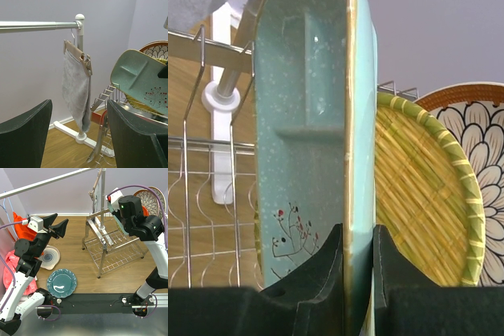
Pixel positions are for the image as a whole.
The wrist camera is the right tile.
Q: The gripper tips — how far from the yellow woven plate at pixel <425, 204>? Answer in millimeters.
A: About 55 mm from the yellow woven plate at pixel <425, 204>.
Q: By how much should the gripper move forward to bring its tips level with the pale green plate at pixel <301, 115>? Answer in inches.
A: Roughly 2.7 in ahead of the tips.
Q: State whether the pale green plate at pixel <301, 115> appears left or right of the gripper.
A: Hmm, left.
